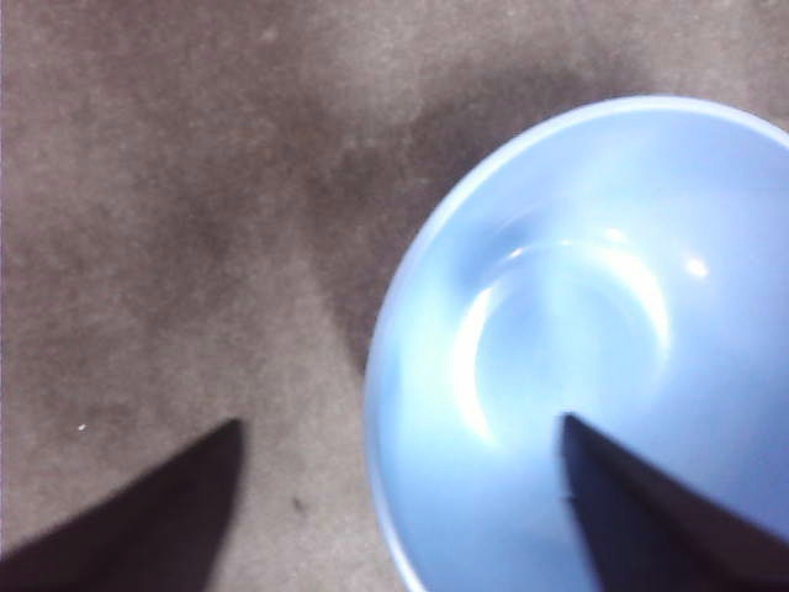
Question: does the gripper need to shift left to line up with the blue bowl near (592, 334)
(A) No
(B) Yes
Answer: A

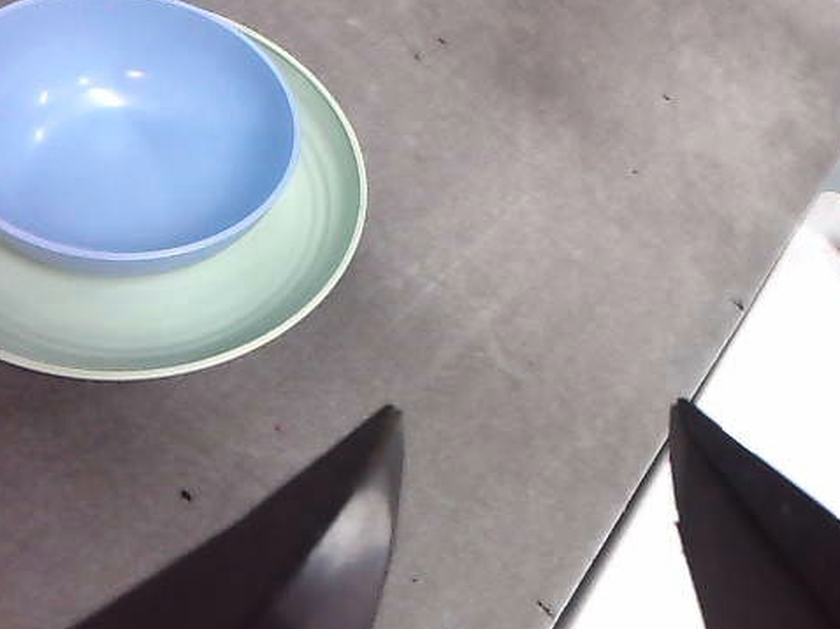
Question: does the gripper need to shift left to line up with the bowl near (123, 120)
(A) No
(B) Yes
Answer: B

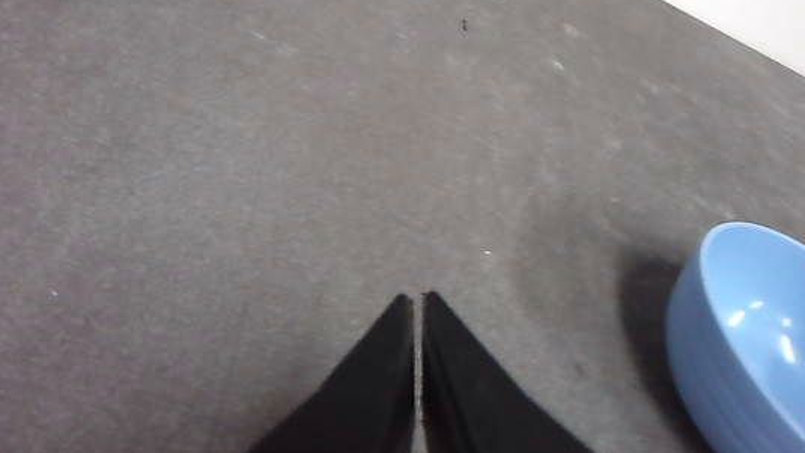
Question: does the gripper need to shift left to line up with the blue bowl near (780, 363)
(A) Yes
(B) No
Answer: B

